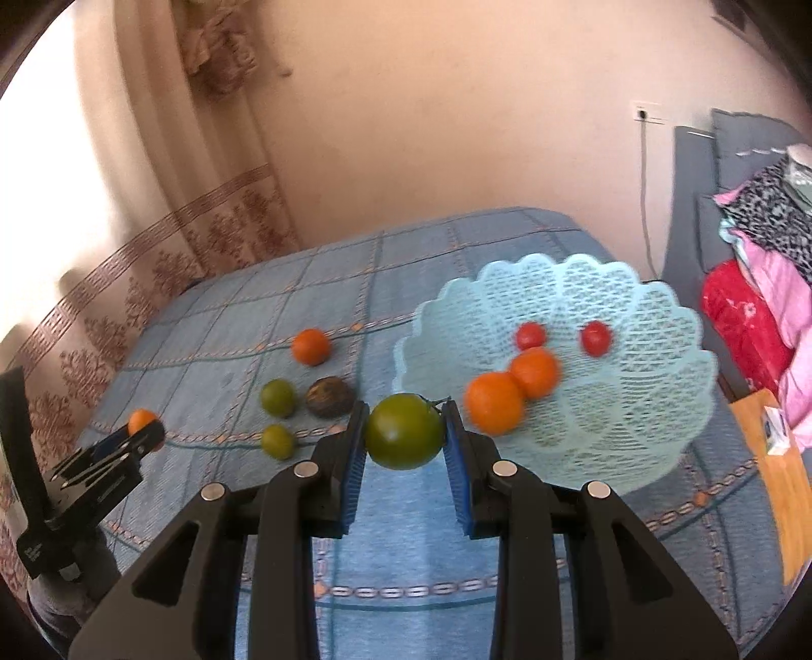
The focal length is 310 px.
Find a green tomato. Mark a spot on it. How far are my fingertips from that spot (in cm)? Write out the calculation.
Where the fingertips would meet: pixel (405, 420), depth ~ 12.9 cm
Green tomato: pixel (405, 432), depth ~ 10.1 cm
Forward = object depth - fingertip depth = 10.1 - 12.9 = -2.8 cm
Right of the fingertips ~ 0.0 cm
Down from the fingertips ~ -0.4 cm
Total distance = sqrt(forward**2 + right**2 + down**2) = sqrt((-2.8)**2 + 0.0**2 + (-0.4)**2) = 2.8 cm
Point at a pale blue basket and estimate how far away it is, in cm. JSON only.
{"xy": [635, 305], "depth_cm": 20.3}
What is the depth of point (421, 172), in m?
1.036
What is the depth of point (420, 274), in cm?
38.7
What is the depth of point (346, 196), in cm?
110.5
